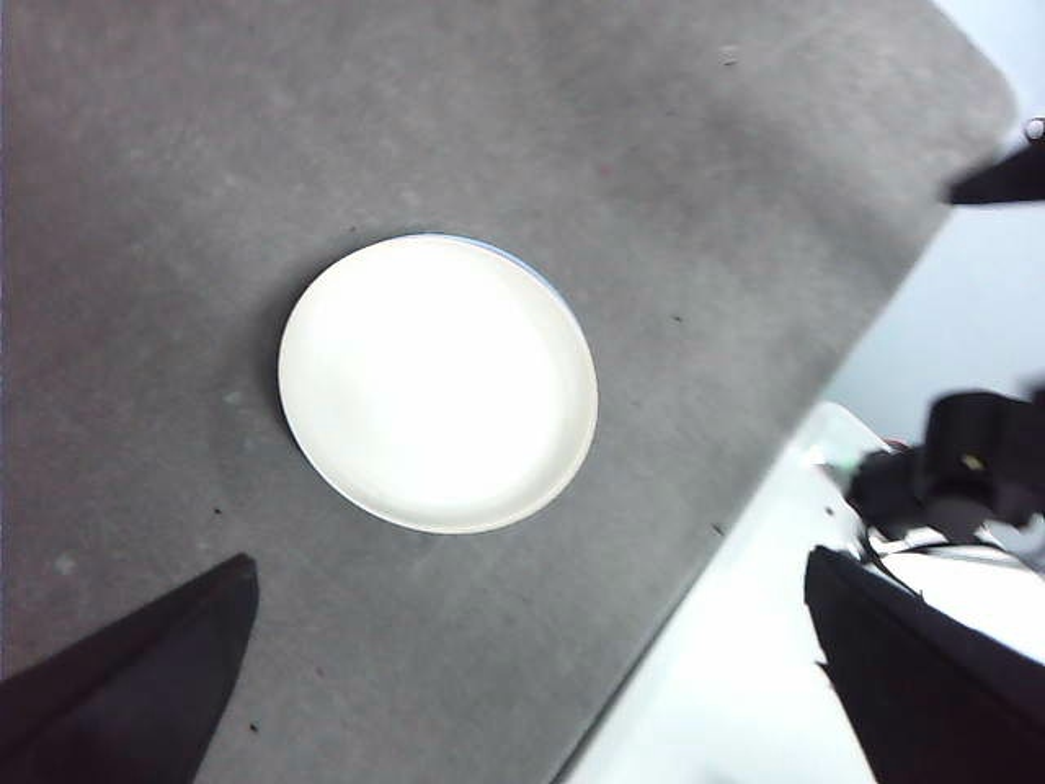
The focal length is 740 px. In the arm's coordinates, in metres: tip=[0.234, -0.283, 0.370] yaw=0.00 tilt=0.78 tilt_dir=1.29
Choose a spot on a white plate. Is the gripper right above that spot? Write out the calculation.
White plate: at (436, 381)
Where the gripper would land: (384, 658)
Error right in the picture ≈ 0.022 m
Error up in the picture ≈ 0.172 m
Picture right, in the arm's axes = (cos(yaw), sin(yaw)) = (cos(0.00), sin(0.00)) = (1.000, 0.000)
Picture up, in the arm's axes = (-sin(yaw), cos(yaw)) = (0.000, 1.000)
Move = error right × picture right + error up × picture up = 0.022 × (1.000, 0.000) + 0.172 × (0.000, 1.000) = (0.022, 0.172) m
Target = tip + move = (0.234, -0.283) + (0.022, 0.172) = (0.256, -0.111) m
Length of the move = √(0.022² + 0.172²) = 0.173 m
Lined up (within 0.02 m)? 0.173 ≥ 0.02, so no
